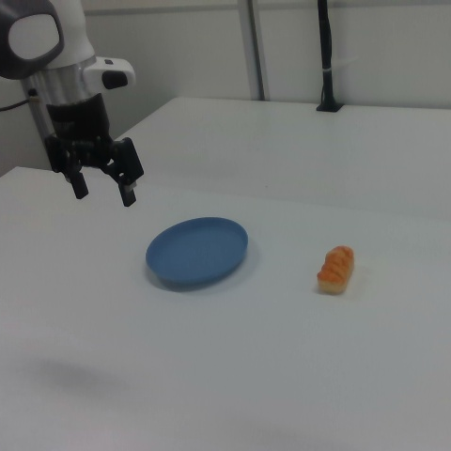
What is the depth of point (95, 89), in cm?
75.5
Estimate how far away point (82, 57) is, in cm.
73.4
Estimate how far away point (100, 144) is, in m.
0.80
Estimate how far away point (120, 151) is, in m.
0.79
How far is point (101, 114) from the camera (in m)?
0.79
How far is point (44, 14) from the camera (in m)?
0.66
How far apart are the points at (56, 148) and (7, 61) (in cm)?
21.9
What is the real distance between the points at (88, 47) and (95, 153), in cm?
14.5
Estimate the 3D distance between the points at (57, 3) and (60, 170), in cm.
26.2
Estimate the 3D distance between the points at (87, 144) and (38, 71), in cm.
12.0
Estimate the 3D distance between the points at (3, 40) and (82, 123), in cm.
16.5
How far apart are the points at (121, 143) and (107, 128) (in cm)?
3.5
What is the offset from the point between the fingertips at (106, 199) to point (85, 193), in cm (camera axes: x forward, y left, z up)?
1.7, 3.9, 1.1
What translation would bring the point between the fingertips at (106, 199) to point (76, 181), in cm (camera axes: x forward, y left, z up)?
-0.2, 4.5, 2.7
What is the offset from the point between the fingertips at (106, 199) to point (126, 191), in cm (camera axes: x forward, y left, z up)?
-4.0, -4.0, 1.1
